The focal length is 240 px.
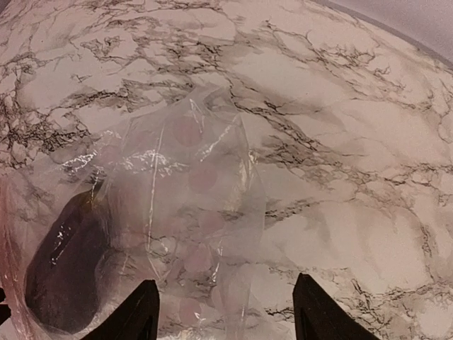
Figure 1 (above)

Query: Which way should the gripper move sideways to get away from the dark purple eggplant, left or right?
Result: right
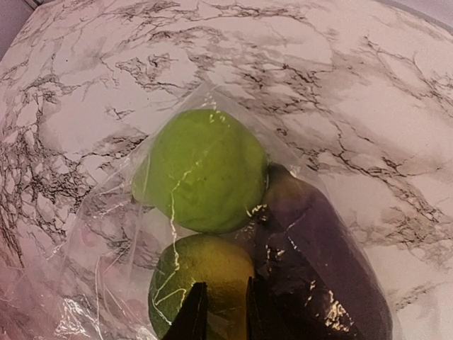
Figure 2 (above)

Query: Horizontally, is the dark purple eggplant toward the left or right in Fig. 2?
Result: right
